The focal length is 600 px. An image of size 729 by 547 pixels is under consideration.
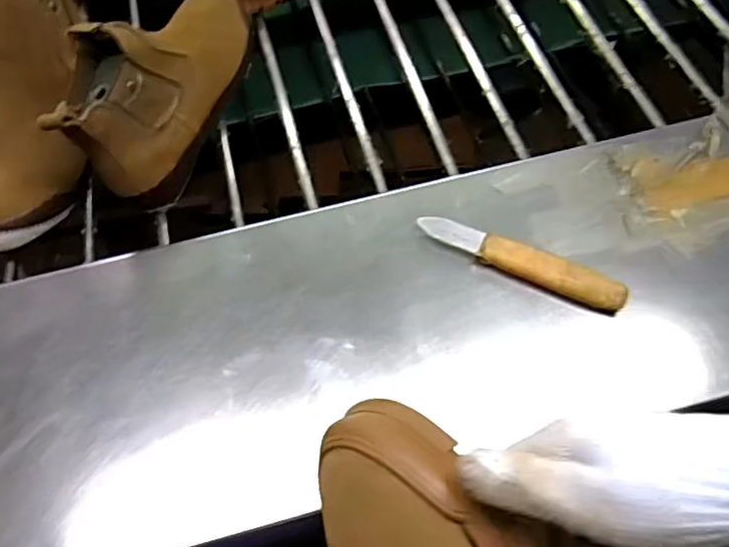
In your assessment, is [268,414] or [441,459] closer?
[441,459]

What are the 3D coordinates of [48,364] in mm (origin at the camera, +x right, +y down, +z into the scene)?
(-244, 70, 443)

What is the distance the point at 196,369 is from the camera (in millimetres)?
447

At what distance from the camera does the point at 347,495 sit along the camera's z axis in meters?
0.333

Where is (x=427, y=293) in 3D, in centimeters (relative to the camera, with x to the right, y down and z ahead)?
(4.8, 1.5, 48.2)

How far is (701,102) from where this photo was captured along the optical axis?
0.637m

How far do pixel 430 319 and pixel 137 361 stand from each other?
0.227 meters

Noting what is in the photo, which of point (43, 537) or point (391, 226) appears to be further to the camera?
point (391, 226)

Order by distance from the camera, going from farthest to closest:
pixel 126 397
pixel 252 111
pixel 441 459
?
pixel 252 111 → pixel 126 397 → pixel 441 459

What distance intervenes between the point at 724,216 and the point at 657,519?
1.108 feet

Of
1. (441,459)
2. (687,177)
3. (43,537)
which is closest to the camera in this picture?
(441,459)

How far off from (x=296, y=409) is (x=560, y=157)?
324 millimetres

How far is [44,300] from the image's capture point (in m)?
0.466

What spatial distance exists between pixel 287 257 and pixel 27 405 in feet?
0.746

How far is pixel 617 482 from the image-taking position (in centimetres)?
28.0

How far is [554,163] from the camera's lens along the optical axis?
0.546m

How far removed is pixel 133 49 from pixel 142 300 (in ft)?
0.685

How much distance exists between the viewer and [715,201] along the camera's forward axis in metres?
0.530

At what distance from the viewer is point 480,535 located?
310 mm

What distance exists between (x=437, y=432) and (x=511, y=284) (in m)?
0.182

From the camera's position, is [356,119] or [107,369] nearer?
[107,369]

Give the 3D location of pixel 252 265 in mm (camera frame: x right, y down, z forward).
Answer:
(-95, -7, 493)

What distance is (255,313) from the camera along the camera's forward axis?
0.470m
